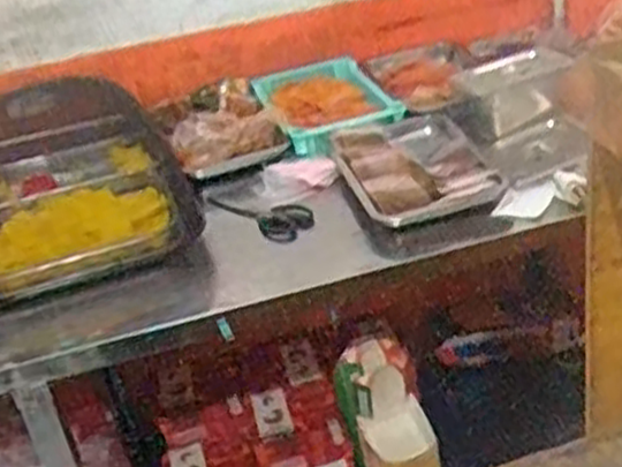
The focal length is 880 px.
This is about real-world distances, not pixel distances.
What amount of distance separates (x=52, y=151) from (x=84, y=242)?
322mm

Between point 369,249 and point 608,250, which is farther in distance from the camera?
point 369,249

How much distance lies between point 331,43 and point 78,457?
85.8 centimetres

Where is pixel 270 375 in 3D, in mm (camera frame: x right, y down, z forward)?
(-77, 270, 1684)

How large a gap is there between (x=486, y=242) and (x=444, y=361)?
495 millimetres

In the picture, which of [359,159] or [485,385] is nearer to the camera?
[359,159]

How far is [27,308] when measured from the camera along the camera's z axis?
1162 mm

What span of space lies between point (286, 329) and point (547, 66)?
2.367 feet

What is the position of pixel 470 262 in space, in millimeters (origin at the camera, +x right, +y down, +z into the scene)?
(229, 41, 1251)

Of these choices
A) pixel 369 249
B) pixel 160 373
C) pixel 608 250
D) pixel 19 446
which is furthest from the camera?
pixel 160 373

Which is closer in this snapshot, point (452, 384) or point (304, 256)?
point (304, 256)

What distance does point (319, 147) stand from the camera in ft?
4.438

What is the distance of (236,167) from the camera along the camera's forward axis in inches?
55.83

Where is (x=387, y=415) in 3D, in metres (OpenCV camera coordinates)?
(0.135, 0.321, 1.547)

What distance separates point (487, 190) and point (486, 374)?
0.555 m

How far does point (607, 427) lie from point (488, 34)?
3.112 feet

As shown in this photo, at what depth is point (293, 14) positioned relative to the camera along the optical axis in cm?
158.0

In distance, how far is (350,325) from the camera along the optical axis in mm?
1700

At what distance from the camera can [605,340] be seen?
791mm

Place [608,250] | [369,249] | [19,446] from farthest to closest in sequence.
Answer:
[19,446], [369,249], [608,250]

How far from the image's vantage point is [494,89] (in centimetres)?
127.4

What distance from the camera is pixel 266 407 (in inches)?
65.13

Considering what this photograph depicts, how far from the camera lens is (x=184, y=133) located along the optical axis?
1378 millimetres
